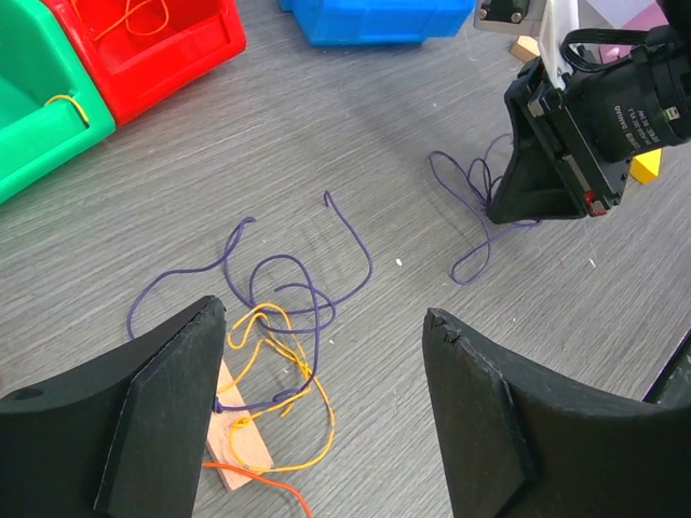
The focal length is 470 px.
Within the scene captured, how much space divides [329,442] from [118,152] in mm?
223

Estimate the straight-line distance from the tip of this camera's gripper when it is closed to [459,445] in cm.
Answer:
5.8

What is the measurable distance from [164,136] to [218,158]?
0.038m

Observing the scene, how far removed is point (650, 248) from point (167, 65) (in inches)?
17.22

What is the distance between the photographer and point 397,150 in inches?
15.06

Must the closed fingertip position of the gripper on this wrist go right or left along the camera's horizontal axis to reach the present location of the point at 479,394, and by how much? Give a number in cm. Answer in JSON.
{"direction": "right", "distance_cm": 3.4}

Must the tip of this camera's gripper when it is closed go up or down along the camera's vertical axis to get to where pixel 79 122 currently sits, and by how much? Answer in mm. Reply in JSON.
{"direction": "up", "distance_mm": 95}

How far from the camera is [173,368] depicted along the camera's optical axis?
0.326 feet

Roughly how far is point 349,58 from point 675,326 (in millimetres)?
364

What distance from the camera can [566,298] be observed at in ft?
1.225

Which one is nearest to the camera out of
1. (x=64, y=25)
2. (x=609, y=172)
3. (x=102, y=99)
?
(x=64, y=25)

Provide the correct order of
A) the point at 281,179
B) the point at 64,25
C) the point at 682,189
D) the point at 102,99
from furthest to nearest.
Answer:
the point at 682,189, the point at 281,179, the point at 102,99, the point at 64,25

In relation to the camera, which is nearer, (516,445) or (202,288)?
(516,445)

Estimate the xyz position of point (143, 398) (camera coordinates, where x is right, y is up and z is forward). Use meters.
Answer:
(-0.037, -0.025, 0.083)

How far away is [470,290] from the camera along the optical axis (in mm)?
344

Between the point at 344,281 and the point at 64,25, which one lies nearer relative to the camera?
the point at 64,25

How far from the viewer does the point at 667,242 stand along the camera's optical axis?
453 mm

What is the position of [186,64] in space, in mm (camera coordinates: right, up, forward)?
(-104, 127, 301)

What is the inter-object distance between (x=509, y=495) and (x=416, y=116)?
37.0 centimetres

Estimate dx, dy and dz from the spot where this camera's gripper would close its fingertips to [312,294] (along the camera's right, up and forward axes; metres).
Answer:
(-0.014, -0.004, 0.147)

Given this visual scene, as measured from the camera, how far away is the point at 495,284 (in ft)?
1.164

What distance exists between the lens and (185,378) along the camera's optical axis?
10.8 centimetres

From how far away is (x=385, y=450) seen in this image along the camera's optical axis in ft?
0.889

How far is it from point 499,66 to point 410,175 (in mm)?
205

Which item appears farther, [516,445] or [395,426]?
[395,426]

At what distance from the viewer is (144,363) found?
92 mm

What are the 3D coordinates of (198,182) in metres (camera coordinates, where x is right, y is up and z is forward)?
(-0.098, 0.050, 0.306)
